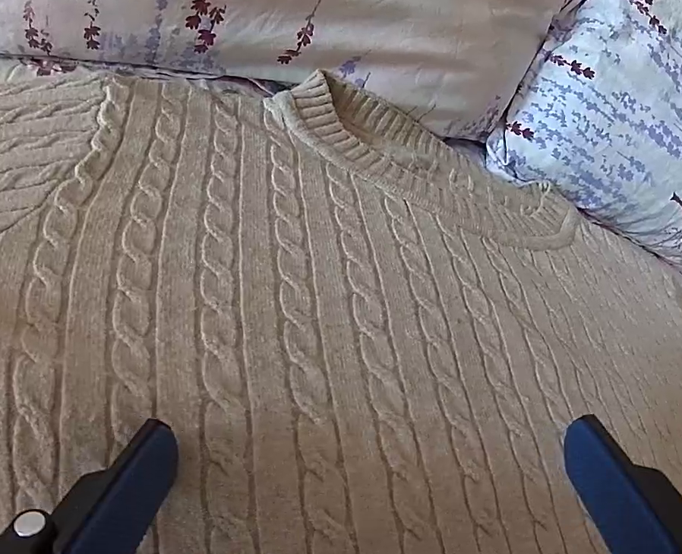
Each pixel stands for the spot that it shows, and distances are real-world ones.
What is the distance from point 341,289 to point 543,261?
0.15 m

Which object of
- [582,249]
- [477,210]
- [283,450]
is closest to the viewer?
[283,450]

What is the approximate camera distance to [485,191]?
0.30 meters

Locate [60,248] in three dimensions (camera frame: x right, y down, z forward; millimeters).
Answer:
(-98, -11, 141)

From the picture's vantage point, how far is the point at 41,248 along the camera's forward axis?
0.14 metres

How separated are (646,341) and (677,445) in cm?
7.9

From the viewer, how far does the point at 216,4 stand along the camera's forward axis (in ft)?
0.70

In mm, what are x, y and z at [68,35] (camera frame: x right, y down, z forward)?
(-156, -137, 206)

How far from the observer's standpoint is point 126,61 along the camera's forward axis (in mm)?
236

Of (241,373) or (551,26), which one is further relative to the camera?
(551,26)

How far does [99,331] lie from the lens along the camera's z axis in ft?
0.42

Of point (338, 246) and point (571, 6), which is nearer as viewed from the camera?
point (338, 246)

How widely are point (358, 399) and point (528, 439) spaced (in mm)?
72

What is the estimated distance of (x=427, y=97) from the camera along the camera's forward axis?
28.4 cm

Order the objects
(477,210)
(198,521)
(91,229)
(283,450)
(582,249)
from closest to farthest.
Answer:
(198,521) → (283,450) → (91,229) → (477,210) → (582,249)

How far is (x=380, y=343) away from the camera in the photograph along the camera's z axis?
171mm

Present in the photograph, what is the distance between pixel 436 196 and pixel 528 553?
0.19 metres

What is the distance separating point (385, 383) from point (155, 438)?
0.08 meters

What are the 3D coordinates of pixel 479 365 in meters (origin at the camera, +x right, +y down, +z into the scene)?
(0.056, 0.036, 0.182)

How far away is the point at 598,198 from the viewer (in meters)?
0.33

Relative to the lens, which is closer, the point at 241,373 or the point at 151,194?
the point at 241,373

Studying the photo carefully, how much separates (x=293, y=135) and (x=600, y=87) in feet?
0.75

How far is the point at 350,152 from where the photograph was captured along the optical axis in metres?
0.26
